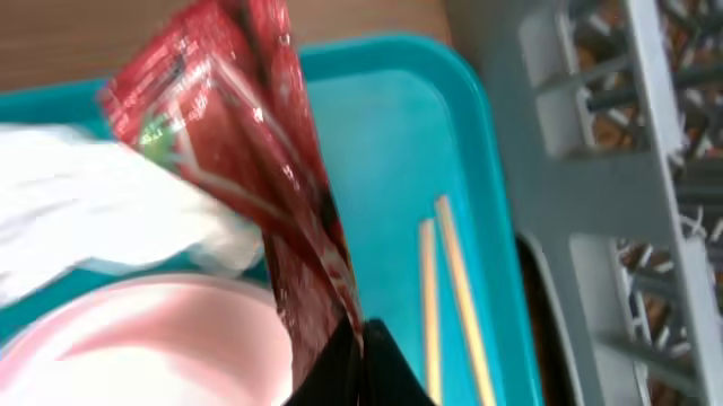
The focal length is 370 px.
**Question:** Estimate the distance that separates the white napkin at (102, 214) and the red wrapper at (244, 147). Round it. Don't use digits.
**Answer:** four inches

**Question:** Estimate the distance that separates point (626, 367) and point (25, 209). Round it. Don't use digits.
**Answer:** eleven inches

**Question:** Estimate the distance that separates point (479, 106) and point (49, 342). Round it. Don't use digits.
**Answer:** nine inches

